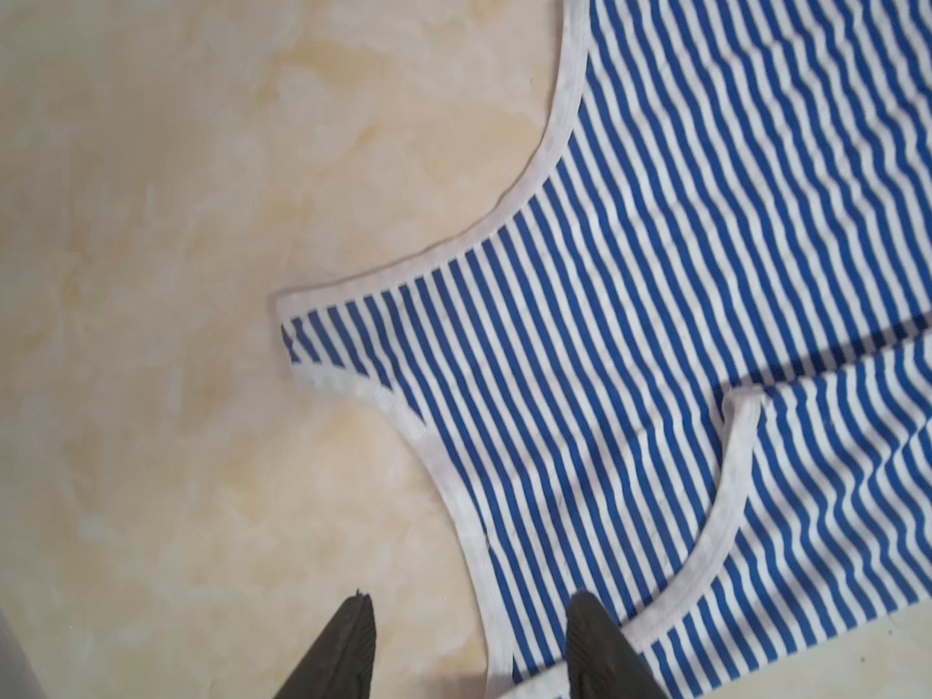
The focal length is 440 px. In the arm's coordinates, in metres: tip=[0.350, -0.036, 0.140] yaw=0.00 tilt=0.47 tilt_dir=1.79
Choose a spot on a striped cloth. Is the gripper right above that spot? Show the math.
Striped cloth: pixel (782, 232)
Going straight down, the gripper lands at: (488, 484)
Error right in the picture ≈ 0.137 m
Error up in the picture ≈ 0.113 m
Picture right, in the arm's axes = (cos(yaw), sin(yaw)) = (cos(0.00), sin(0.00)) = (1.000, 0.000)
Picture up, in the arm's axes = (-sin(yaw), cos(yaw)) = (0.000, 1.000)
Move = error right * picture right + error up * picture up = 0.137 * (1.000, 0.000) + 0.113 * (0.000, 1.000) = (0.137, 0.113) m
Goal = tip + move = (0.350, -0.036) + (0.137, 0.113) = (0.487, 0.077) m
Length of the move = sqrt(0.137^2 + 0.113^2) = 0.178 m
Lined up (within 0.02 m)? 0.178 >= 0.02, so no
